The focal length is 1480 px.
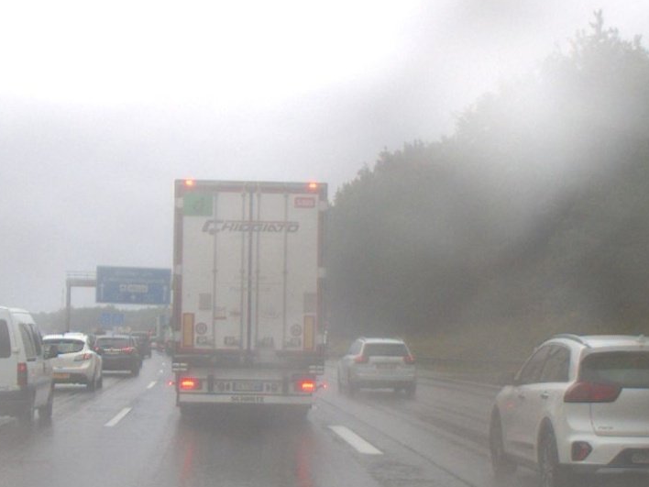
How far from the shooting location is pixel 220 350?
24784mm

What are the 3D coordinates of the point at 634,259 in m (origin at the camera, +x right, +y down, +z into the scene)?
(13.47, 0.67, 64.87)

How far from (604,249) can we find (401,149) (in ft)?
151

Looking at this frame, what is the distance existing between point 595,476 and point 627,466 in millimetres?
279

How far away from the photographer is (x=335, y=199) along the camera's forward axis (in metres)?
25.0

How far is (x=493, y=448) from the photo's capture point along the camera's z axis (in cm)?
1271

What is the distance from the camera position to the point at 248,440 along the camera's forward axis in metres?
24.7

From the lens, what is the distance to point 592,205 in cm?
6937

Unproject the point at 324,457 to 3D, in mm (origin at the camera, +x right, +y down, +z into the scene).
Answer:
(9, 3415, 24687)

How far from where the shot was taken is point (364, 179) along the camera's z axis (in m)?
24.9

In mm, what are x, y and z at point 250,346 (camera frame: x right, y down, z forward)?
(-1240, 1651, 24842)

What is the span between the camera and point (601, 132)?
241 ft

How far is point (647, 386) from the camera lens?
41.8 feet

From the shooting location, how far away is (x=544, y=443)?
41.8 ft

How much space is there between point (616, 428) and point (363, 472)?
12.4m

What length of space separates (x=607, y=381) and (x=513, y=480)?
1.15 m
